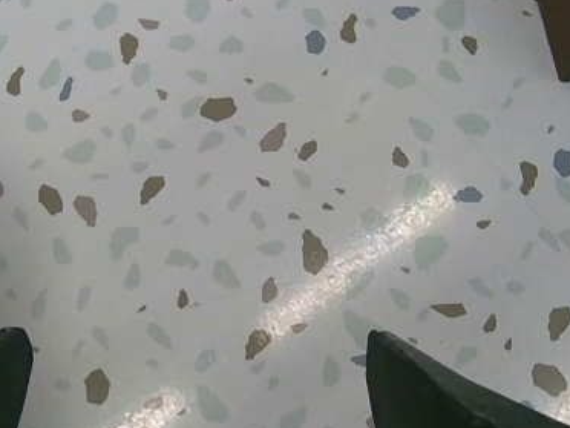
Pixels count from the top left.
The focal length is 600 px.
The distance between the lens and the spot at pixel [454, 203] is 34 centimeters.
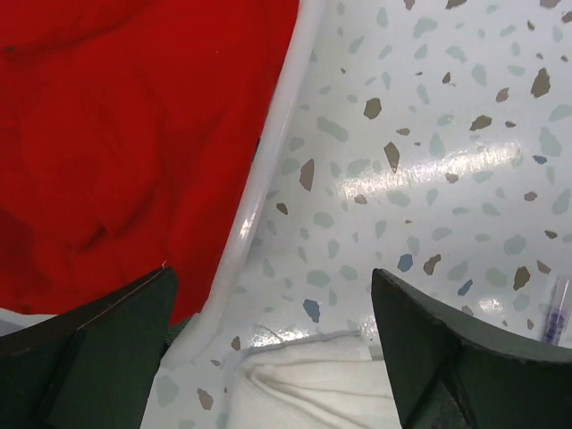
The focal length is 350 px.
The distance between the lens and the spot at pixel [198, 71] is 18 centimeters.
